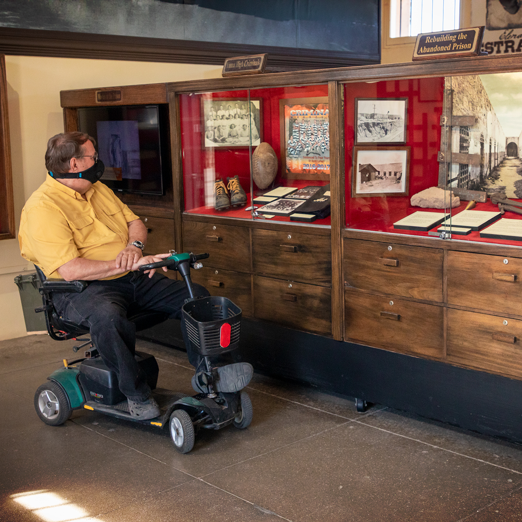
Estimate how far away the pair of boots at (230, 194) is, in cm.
427.0
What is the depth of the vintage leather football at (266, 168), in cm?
414.8
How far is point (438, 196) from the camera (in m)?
3.305
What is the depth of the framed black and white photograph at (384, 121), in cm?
346.9
